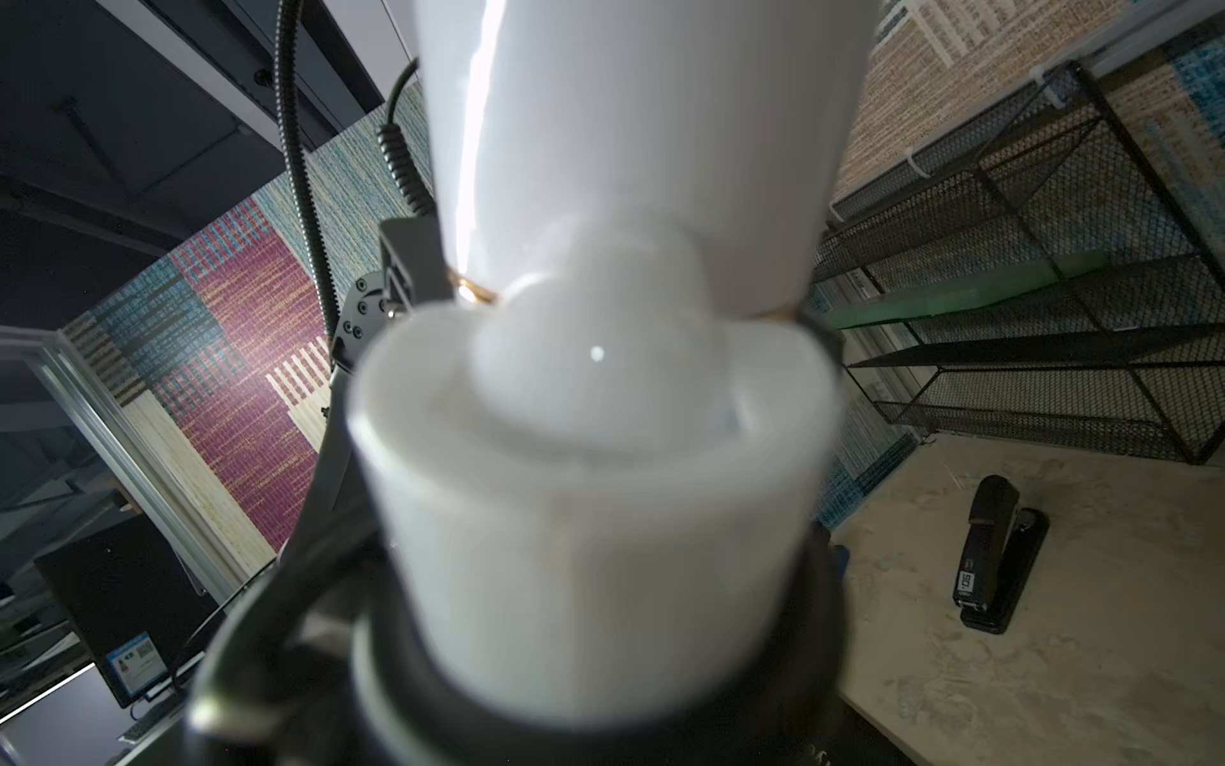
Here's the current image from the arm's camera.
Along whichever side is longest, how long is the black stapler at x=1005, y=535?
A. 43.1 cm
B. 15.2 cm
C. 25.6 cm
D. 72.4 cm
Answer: B
